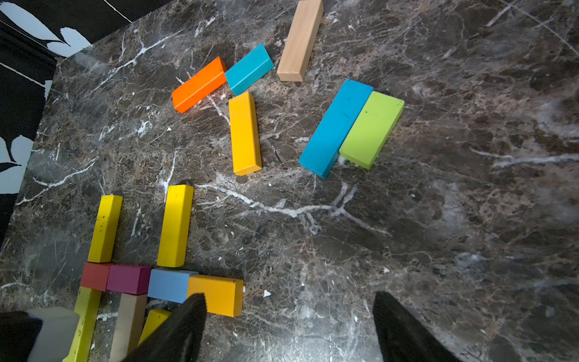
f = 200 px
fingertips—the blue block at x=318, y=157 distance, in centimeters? Approx. 12.8 cm
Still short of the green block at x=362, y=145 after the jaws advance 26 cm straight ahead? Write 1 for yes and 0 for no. 0
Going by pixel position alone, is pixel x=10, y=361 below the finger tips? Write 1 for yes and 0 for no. 1
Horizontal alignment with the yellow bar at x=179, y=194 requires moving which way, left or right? Left
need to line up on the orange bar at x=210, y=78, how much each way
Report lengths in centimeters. 10.7 cm to the left / 8.6 cm up
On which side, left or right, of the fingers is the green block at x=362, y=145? Right
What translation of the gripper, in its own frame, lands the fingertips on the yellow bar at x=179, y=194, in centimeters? 13.3 cm to the left / 3.3 cm down / 15.6 cm forward
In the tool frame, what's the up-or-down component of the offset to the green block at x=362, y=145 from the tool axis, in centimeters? 3.7 cm up
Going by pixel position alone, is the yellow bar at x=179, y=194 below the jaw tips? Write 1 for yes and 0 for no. 0
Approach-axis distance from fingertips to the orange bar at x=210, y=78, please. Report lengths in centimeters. Approx. 24.5 cm
